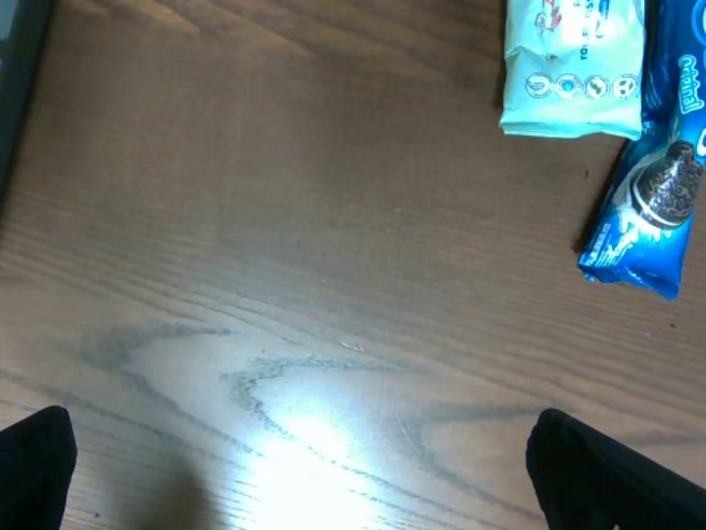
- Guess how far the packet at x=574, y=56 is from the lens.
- 10.2 inches.
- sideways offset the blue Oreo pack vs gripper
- 8.3 inches to the right.
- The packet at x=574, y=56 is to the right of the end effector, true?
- Yes.
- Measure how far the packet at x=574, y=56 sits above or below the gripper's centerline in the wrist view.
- 2.4 inches up.
